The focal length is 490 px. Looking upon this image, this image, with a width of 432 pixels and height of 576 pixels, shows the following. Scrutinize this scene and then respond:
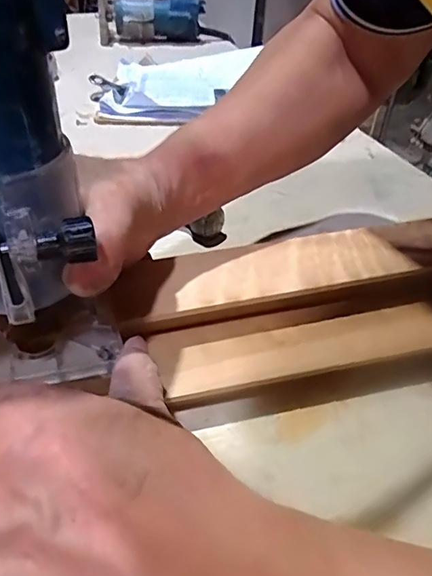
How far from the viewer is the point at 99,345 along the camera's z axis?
0.26 m

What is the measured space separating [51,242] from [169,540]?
12.5 centimetres

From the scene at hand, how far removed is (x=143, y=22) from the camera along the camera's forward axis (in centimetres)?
104.2

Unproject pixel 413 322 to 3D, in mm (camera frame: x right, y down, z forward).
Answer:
(132, 24, 335)

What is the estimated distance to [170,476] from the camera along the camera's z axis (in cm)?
15.9

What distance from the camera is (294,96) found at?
358 millimetres

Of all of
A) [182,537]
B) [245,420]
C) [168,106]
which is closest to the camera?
[182,537]

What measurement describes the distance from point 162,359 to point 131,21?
36.98 inches

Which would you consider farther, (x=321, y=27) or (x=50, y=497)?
(x=321, y=27)

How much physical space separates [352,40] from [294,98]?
2.43 inches

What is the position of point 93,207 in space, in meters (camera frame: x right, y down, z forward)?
(-0.059, -0.039, 0.238)

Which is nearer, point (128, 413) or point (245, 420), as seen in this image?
point (128, 413)

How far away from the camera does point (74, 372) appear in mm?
242

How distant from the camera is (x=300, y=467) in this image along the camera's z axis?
0.27 metres

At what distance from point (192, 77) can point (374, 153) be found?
33.6 cm

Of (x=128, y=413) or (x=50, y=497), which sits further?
(x=128, y=413)

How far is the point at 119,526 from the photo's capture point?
14.8 centimetres

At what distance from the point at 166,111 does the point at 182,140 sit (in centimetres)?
39.7

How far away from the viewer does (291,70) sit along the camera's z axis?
364 millimetres

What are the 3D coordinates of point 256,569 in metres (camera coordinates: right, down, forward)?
(0.012, 0.082, 0.137)

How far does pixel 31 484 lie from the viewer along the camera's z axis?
0.501 ft

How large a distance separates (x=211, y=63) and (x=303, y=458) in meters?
0.73

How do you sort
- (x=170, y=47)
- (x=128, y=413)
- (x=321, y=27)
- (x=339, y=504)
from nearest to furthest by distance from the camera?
(x=128, y=413) → (x=339, y=504) → (x=321, y=27) → (x=170, y=47)
